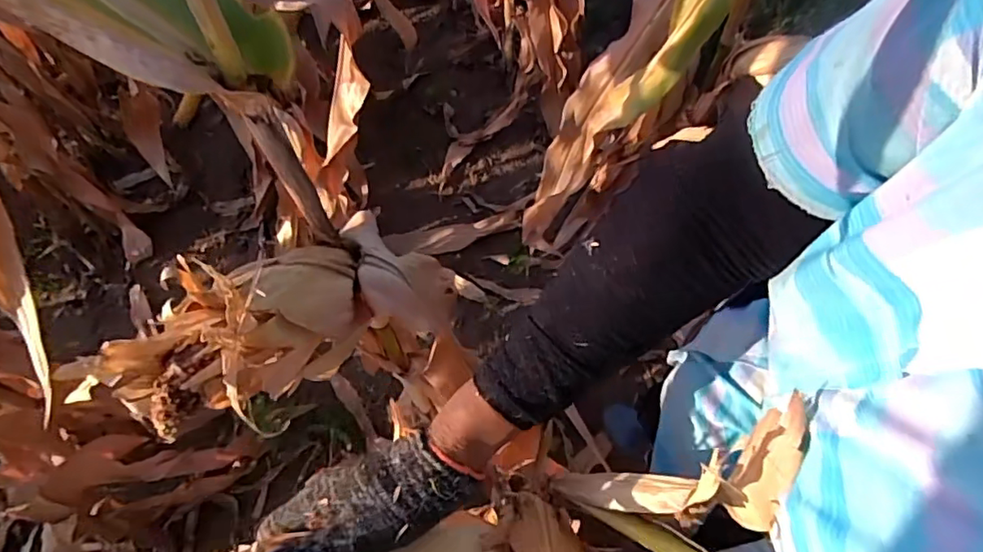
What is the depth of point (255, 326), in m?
0.402
